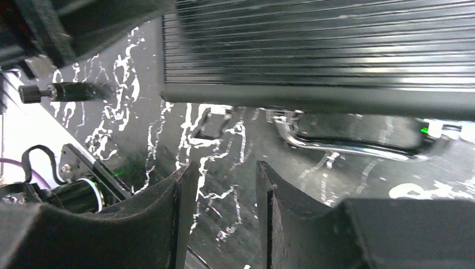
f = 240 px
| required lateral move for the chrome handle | right |
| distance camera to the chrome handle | 14.0 cm |
